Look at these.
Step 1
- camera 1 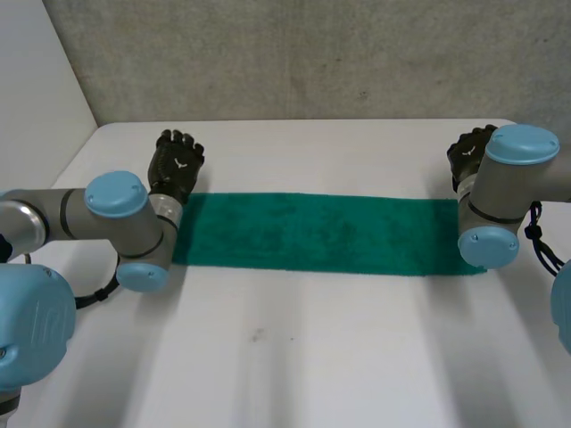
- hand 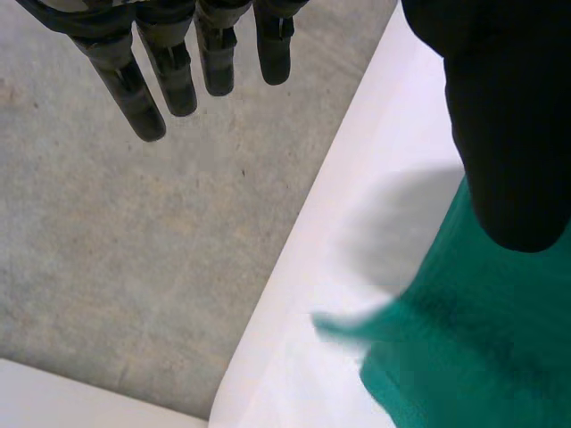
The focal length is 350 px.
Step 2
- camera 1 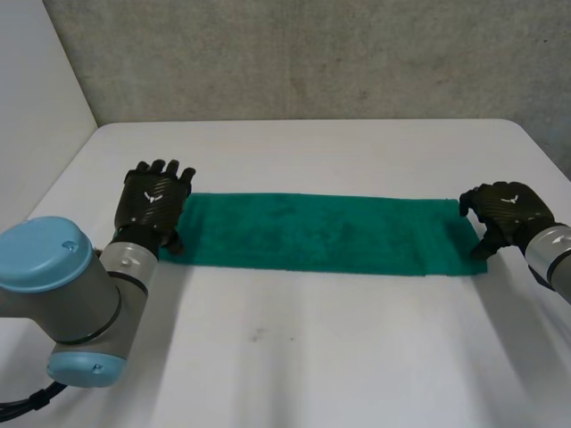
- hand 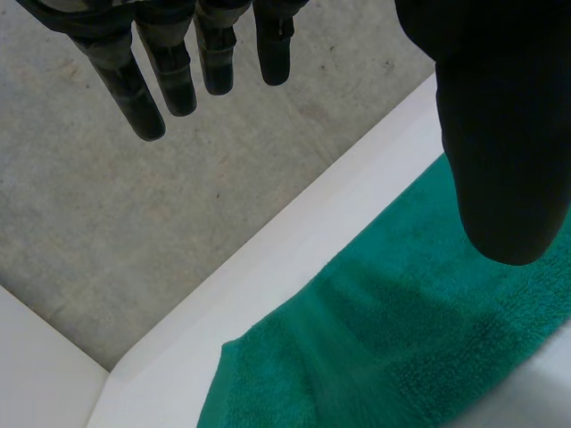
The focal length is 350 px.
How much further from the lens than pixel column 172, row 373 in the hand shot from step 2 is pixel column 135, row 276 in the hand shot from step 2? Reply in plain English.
20 cm.
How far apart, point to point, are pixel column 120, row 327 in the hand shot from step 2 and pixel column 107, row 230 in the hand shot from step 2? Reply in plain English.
About 18 cm.
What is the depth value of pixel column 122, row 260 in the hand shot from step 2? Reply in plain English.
Roughly 62 cm.
